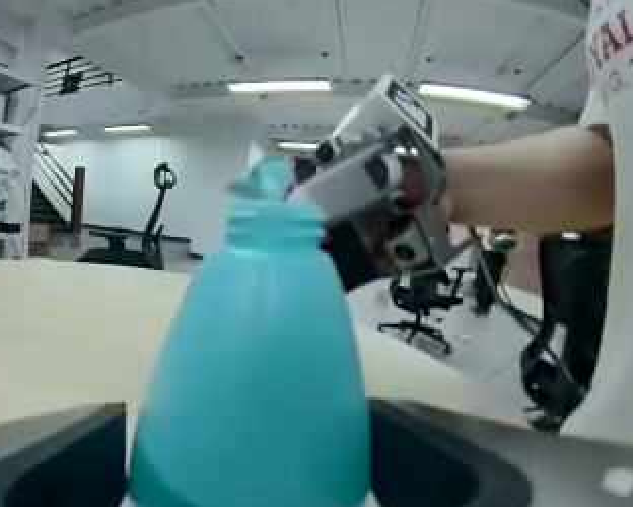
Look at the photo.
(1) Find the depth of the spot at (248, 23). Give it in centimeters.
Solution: 258.4 centimeters
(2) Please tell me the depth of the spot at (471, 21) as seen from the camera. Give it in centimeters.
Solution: 233.5 centimeters
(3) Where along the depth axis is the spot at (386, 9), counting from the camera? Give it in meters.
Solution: 2.331 meters
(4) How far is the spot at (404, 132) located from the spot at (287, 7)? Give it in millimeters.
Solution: 3028 millimeters
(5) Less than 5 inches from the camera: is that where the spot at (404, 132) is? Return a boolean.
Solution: false
